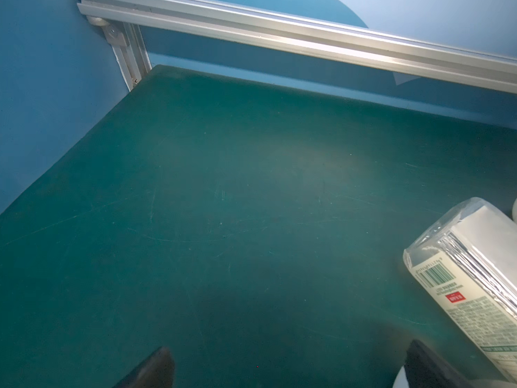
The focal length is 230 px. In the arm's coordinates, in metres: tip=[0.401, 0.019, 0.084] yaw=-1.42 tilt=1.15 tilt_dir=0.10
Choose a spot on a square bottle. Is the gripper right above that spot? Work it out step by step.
Square bottle: pixel (500, 296)
Spot straight below the gripper: (272, 380)
Error right in the image ~ 0.128 m
Error up in the image ~ 0.032 m
Image right, in the arm's axes = (cos(yaw), sin(yaw)) = (cos(-1.42), sin(-1.42)) = (0.150, -0.989)
Image up, in the arm's axes = (-sin(yaw), cos(yaw)) = (0.989, 0.150)
Move = error right * image right + error up * image up = 0.128 * (0.150, -0.989) + 0.032 * (0.989, 0.150) = (0.051, -0.122) m
New position = tip + move = (0.401, 0.019) + (0.051, -0.122) = (0.452, -0.103) m
Length of the move = sqrt(0.051**2 + (-0.122)**2) = 0.132 m
Lined up (within 0.02 m)? 0.132 >= 0.02, so no
